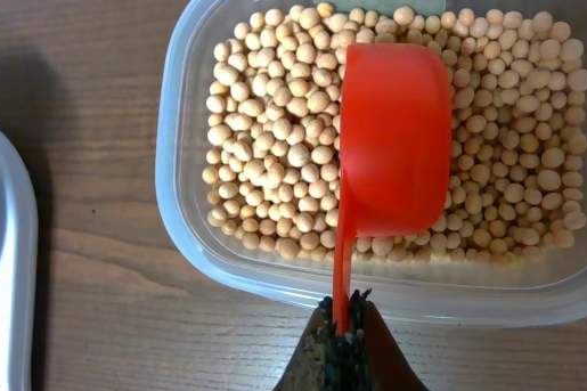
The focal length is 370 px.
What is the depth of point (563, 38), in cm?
12.5
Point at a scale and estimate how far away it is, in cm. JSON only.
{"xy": [5, 206], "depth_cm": 21.0}
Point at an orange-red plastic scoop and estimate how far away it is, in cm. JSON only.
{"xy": [396, 100], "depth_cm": 10.1}
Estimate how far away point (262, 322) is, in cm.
19.8
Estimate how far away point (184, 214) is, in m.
0.13
